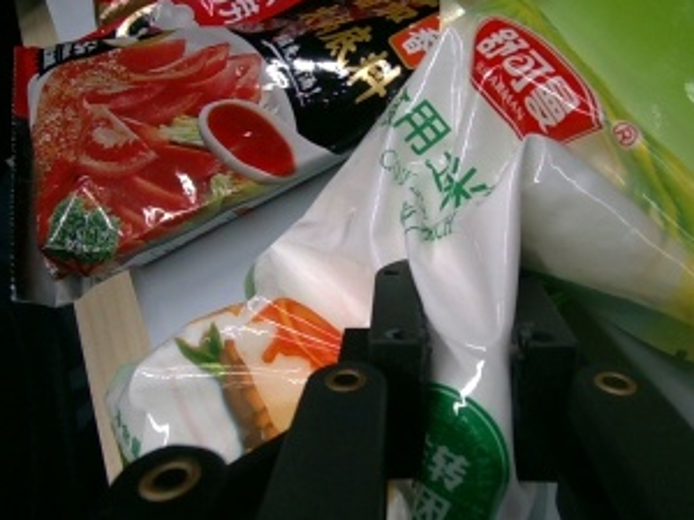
> Which is nearer in depth, the surface at x=121, y=47 or the surface at x=387, y=255?
a: the surface at x=121, y=47 b: the surface at x=387, y=255
b
> Tell me whether the surface at x=186, y=165 is closer to the camera than the surface at x=512, y=387.
a: Yes b: No
b
> At what distance from the camera does the surface at x=392, y=24 appear?
a: 3.2 inches b: 7.0 inches
b
> Estimate the distance between the camera and the surface at x=170, y=303.
a: 7.5 inches b: 5.2 inches c: 3.6 inches
a
> Report the depth value at the surface at x=172, y=79.
a: 36.6 inches b: 8.0 inches c: 3.8 inches d: 17.1 inches
b
> How far is the surface at x=512, y=387 located from the surface at x=392, y=24?
a: 5.8 inches b: 2.7 inches c: 1.3 inches
a
> Estimate, in the real 3D scene, the distance from the surface at x=172, y=79 to the surface at x=186, y=165.
a: 1.0 inches b: 2.0 inches c: 4.1 inches
b
